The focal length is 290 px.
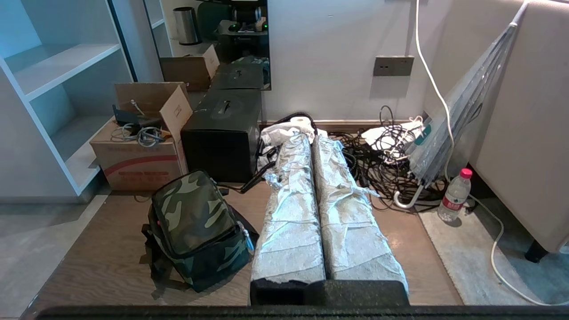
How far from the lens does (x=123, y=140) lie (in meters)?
1.01

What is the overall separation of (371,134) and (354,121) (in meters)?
0.16

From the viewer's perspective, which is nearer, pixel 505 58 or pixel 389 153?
pixel 505 58

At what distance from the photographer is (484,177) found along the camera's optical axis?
0.98m

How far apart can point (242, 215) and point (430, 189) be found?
72.8 cm

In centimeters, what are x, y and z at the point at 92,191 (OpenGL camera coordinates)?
(-76.0, -11.2, -111.7)

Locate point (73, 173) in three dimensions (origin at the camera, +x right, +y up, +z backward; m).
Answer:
(-0.778, -0.038, -1.040)

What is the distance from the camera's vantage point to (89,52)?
108.8cm

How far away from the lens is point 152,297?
79.0 cm

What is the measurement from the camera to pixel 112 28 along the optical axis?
1.15m

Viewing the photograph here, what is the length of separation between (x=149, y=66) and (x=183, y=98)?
1.015 ft

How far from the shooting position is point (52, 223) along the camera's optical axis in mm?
1000

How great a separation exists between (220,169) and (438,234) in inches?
32.30

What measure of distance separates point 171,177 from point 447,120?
994mm

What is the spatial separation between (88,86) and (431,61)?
1.56m

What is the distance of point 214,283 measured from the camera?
823 millimetres

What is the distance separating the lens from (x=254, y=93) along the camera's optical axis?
4.224ft

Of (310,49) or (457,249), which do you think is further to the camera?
(310,49)

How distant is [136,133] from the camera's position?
1.04m

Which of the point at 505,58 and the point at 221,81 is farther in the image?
the point at 221,81

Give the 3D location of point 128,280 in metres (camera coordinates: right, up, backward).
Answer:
(-0.461, -0.345, -0.833)
